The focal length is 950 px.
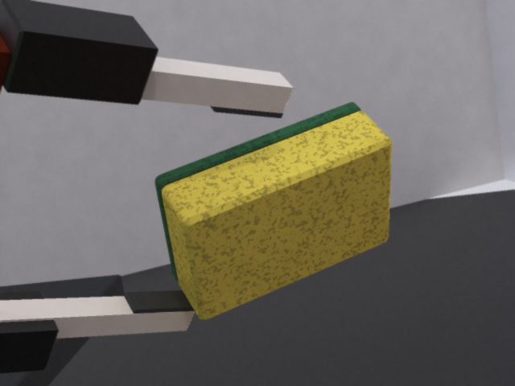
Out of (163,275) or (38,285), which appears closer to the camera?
(38,285)

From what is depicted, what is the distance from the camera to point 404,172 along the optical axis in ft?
14.313

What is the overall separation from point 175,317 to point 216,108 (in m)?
0.103

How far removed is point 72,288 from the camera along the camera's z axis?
39.86 inches

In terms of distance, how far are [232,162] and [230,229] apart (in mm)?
28

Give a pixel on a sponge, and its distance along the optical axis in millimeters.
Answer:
(276,208), 369 millimeters

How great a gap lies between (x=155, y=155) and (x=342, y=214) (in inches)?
142.34

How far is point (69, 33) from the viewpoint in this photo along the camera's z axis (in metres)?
0.288

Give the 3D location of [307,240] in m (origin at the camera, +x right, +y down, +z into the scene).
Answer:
(0.021, 0.020, 0.390)

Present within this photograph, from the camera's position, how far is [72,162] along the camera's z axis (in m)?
3.865

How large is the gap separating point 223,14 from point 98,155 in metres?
0.783

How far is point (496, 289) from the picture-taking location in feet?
10.342

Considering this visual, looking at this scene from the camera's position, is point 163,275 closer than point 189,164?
No

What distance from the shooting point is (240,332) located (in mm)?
3152

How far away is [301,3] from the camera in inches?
160.26

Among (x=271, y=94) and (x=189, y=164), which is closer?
(x=271, y=94)

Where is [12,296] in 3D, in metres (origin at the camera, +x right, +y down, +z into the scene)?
(-0.094, 0.040, 0.367)

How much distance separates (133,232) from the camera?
3995 mm
